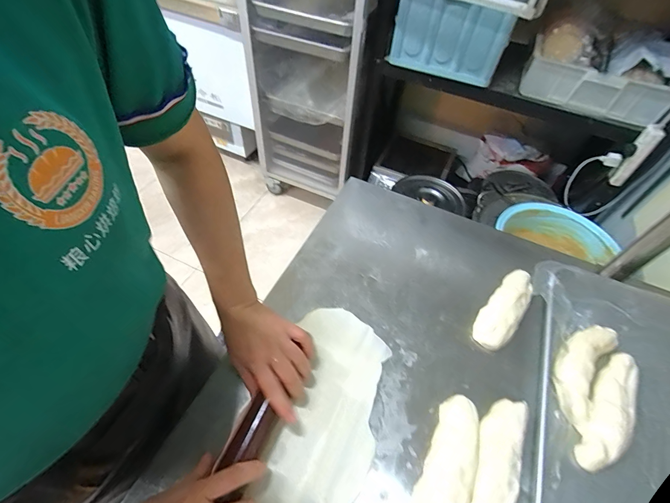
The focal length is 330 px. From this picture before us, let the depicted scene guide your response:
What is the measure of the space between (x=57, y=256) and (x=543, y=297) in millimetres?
563

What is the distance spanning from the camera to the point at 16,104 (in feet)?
0.471

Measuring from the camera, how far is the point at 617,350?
1.598 feet

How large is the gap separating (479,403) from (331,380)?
0.658 ft

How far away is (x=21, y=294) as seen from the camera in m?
0.155

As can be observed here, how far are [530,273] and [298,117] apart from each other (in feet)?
3.932

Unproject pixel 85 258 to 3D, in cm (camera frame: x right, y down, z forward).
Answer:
(-13.7, 0.4, 17.9)

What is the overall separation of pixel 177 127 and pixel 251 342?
0.836 feet

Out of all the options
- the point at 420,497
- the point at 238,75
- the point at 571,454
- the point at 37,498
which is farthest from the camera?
the point at 238,75

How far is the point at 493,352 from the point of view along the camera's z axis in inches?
19.25

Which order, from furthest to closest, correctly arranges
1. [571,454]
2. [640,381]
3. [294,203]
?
[294,203], [640,381], [571,454]

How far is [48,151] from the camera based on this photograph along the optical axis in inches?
6.06

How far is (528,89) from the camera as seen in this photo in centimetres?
115.1

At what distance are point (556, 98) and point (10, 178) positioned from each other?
1284mm

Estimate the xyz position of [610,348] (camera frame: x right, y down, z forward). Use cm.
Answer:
(41.4, 14.5, 49.0)

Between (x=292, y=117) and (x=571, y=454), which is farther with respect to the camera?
(x=292, y=117)

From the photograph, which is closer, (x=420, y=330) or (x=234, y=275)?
(x=234, y=275)

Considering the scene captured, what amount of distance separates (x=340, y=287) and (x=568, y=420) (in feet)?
1.167

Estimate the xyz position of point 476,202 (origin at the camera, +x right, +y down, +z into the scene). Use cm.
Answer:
(58.9, -20.4, 135.9)

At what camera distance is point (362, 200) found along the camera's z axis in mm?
689

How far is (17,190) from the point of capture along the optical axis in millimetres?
145

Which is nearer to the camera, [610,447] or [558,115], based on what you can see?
[610,447]

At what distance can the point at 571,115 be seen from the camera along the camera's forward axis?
1.031m
